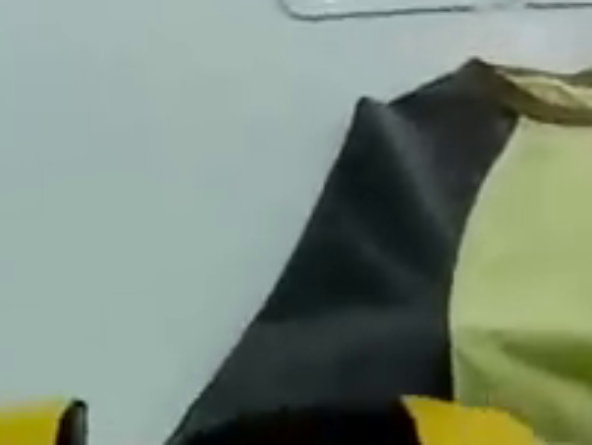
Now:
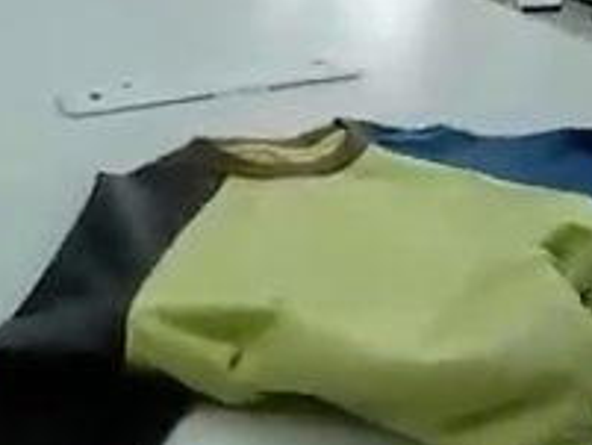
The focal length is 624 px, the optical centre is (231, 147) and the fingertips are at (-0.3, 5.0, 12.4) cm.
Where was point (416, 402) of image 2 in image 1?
out of view
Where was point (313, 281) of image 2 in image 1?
out of view
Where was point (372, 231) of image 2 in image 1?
out of view
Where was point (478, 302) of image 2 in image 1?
out of view
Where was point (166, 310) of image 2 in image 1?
[503, 336]
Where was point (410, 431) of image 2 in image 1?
out of view
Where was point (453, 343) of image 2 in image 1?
out of view
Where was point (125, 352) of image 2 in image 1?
[453, 390]
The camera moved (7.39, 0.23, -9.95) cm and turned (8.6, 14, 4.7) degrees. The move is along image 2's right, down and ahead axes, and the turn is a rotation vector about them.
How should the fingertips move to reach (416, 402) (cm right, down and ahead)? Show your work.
Same point in image 1: out of view, so can't triangulate
Depth by eye ≈ 22.1 cm
Right of the camera ≈ 7.2 cm
Down from the camera ≈ 9.9 cm
From the fingertips = (right, down, depth) − fingertips = (7.2, 9.9, 22.1) − (-0.3, 5.0, 12.4) = (7.5, 4.9, 9.7) cm
Between the fingers? no
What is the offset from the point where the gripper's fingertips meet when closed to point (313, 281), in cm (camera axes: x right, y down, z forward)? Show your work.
Same point in image 1: out of view, so can't triangulate
Depth by eye ≈ 32.8 cm
Right of the camera ≈ 4.4 cm
Down from the camera ≈ 7.2 cm
From the fingertips = (right, down, depth) − fingertips = (4.4, 7.2, 32.8) − (-0.3, 5.0, 12.4) = (4.7, 2.2, 20.4) cm
Between the fingers? no
